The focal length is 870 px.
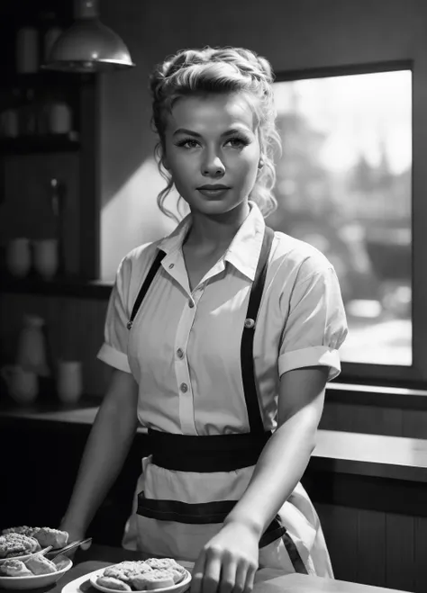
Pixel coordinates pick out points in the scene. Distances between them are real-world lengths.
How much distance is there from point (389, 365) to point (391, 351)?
0.30 ft

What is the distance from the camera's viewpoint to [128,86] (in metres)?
3.60

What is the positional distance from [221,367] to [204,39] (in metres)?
2.03

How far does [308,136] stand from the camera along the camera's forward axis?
11.0ft

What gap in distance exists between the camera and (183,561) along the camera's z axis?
1.53 metres

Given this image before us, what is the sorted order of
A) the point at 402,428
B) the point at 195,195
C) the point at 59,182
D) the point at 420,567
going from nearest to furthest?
the point at 195,195, the point at 420,567, the point at 402,428, the point at 59,182

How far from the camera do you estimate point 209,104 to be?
1.72 m

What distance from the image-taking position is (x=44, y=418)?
321cm

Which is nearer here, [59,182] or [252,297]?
[252,297]

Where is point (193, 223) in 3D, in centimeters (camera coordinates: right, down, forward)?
(-5, -16, 196)

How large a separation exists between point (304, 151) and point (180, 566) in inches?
88.3

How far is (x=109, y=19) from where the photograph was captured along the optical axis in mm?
3613

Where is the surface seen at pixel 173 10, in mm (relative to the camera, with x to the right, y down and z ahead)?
(-160, -1146, 3477)

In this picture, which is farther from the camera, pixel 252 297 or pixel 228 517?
pixel 252 297

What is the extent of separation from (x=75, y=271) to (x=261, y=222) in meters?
1.99

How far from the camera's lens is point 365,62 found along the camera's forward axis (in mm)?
3109

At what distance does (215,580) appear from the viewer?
132 cm

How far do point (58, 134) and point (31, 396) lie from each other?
108 cm

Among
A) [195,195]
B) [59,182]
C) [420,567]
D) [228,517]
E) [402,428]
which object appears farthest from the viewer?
[59,182]

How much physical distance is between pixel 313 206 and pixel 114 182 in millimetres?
850

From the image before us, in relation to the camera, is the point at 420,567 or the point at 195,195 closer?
the point at 195,195

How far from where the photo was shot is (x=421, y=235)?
9.96ft

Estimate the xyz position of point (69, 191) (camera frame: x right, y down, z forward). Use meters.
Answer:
(-0.62, -0.45, 3.72)
